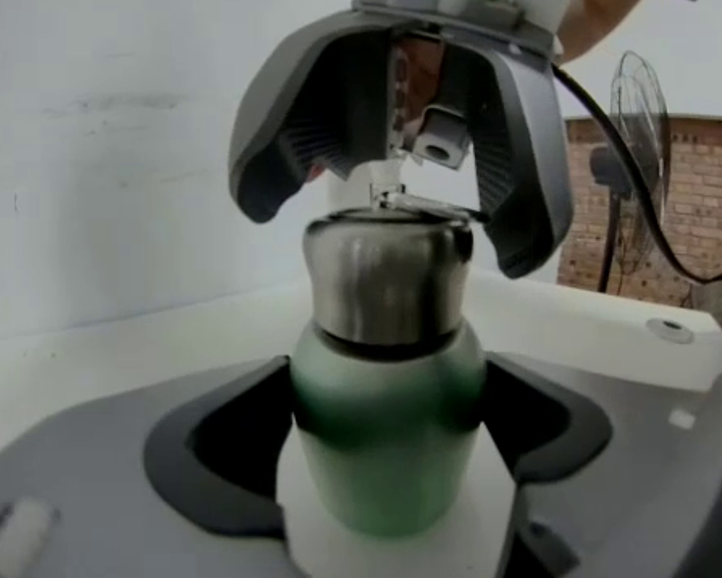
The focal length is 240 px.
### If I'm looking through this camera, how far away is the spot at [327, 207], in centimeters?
~43.3 centimetres.

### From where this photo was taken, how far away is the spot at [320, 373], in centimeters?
~9.3 centimetres.

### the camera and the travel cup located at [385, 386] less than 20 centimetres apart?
Yes.

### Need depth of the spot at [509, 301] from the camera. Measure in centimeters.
~38.4 centimetres.

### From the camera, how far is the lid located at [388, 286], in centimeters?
~7.9 centimetres.

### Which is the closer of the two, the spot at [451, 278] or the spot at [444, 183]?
The spot at [451, 278].

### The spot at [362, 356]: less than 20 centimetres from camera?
Yes.

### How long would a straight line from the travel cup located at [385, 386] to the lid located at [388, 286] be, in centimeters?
~3.6 centimetres.

